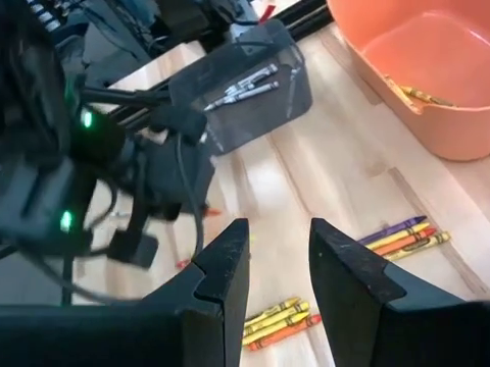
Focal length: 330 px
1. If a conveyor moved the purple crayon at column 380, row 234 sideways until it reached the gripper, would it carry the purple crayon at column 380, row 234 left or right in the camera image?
left
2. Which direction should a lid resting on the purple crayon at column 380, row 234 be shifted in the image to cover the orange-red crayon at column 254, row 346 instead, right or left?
left
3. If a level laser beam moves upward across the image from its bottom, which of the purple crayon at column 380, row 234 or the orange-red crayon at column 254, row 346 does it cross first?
the orange-red crayon
